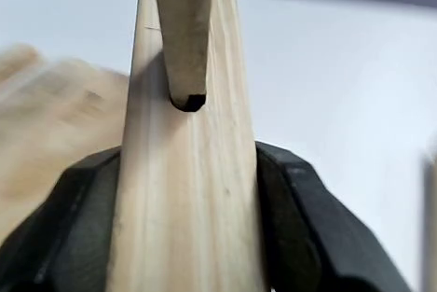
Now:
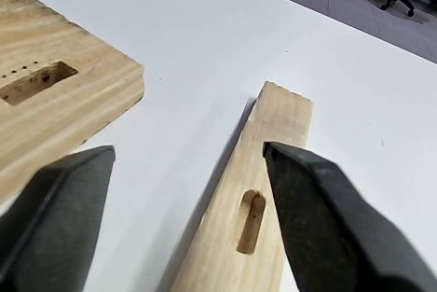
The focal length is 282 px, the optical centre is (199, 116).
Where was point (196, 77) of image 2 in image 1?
[336, 122]
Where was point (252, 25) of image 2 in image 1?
[375, 46]
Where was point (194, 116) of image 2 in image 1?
[351, 167]
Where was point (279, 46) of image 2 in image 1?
[416, 63]
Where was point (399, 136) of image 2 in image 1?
out of view
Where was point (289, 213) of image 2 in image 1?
on the gripper
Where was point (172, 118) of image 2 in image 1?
[330, 174]
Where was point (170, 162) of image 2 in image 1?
hidden
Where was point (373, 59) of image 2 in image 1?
out of view
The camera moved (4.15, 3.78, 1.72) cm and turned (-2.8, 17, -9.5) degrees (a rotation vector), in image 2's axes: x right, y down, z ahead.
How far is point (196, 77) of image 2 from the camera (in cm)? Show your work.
In image 1: (336, 122)
Lens distortion: small
Corrected for the turn = (336, 122) rotated by (2.8, -17, 9.5) degrees = (242, 122)
Shift in x = 242 − 196 = 46 px
Pixels from centre = 242 − 199 = 43 px
Depth = (focal length × move right − pixels from centre × move ahead) / shift = (282 × 4.15 − 43 × 1.72) / 46 = (1170.3 − 73.96) / 46 = 1096.34 / 46 = 23.8 cm
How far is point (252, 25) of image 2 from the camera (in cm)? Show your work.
In image 1: (375, 46)
Lens distortion: small
Corrected for the turn = (375, 46) rotated by (2.8, -17, 9.5) degrees = (285, 61)
Shift in y = 61 − 25 = 36 px
Pixels from centre = 61 − 116 = -55 px
Depth = (focal length × move down − pixels from centre × move ahead) / shift = (282 × 3.78 − (-55) × 1.72) / 36 = (1065.96 − (-94.6)) / 36 = 1160.56 / 36 = 32.2 cm
